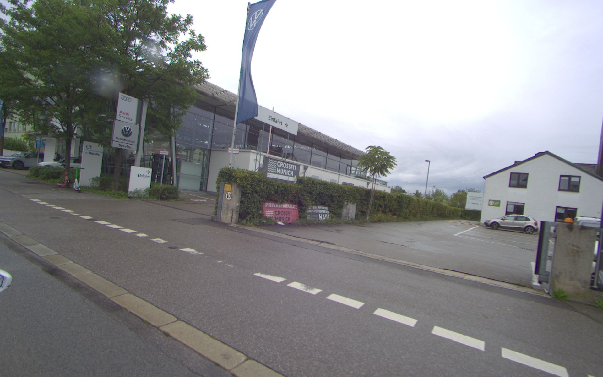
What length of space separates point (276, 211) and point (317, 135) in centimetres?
2114

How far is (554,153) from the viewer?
92.9ft

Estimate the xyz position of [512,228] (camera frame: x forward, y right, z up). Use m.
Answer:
(26.59, 17.97, -2.59)

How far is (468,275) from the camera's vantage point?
6261 millimetres

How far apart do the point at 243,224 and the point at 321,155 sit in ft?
92.4

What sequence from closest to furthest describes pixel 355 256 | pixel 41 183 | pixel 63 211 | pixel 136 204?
pixel 355 256 → pixel 63 211 → pixel 136 204 → pixel 41 183

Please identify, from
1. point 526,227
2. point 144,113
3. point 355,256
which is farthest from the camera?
point 526,227

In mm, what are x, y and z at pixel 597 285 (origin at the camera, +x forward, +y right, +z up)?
(5318, 5048, -1466)

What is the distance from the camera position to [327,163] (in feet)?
153

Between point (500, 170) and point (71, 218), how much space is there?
1345 inches

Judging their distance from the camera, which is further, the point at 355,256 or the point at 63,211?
the point at 63,211

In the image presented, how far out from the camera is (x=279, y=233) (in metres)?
8.98

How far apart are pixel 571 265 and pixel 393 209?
18.2 meters

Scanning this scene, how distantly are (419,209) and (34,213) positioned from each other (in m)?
26.6

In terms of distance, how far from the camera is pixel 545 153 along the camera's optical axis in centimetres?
2868

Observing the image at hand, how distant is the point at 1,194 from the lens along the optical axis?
471 inches

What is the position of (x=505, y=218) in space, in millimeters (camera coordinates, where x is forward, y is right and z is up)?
(26662, 17427, -1820)

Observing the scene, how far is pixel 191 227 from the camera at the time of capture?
8.79m

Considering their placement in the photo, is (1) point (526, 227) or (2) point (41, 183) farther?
(1) point (526, 227)

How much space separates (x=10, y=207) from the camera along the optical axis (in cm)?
944

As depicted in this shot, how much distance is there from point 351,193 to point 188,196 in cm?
991

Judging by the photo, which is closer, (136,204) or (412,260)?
(412,260)

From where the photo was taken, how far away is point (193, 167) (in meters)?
23.3
